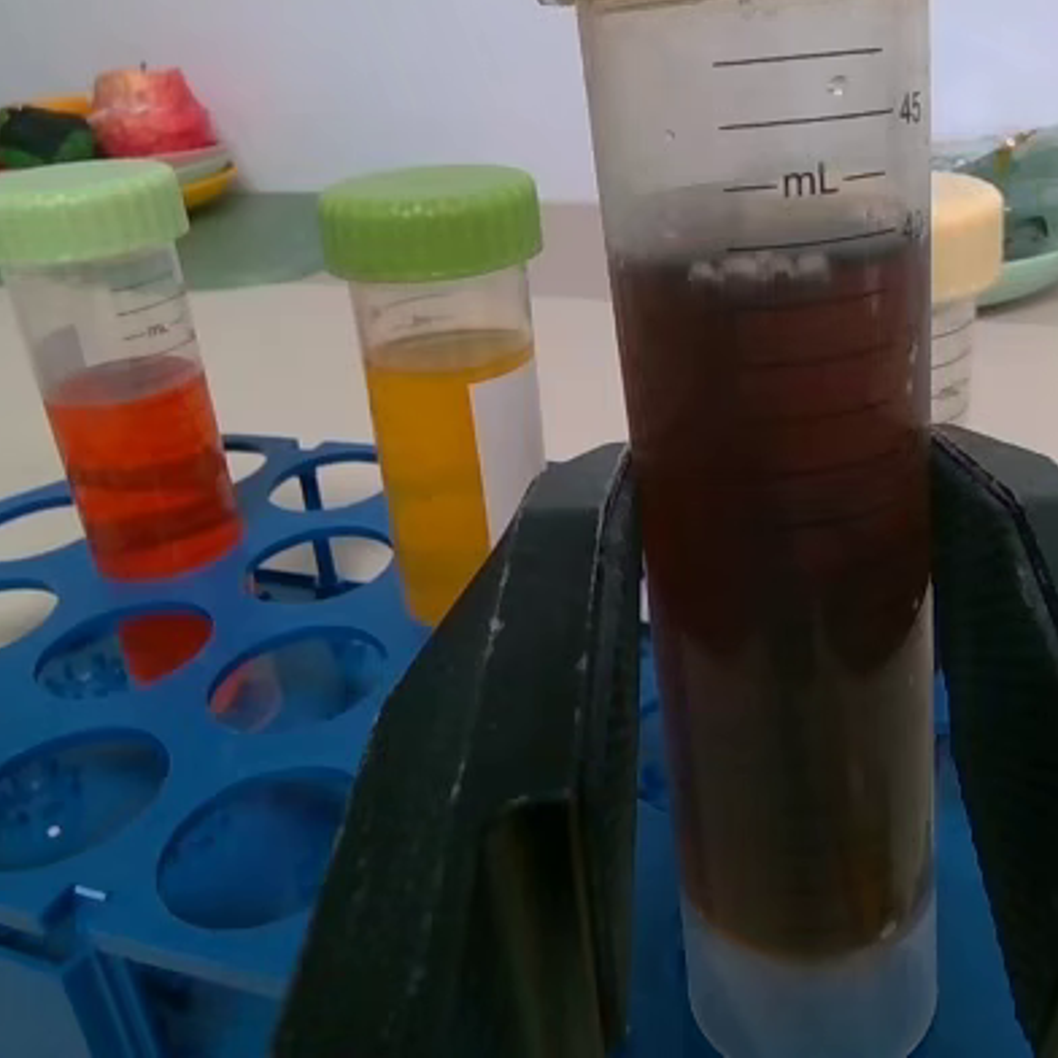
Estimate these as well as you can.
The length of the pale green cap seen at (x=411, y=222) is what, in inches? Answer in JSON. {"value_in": 1.3}
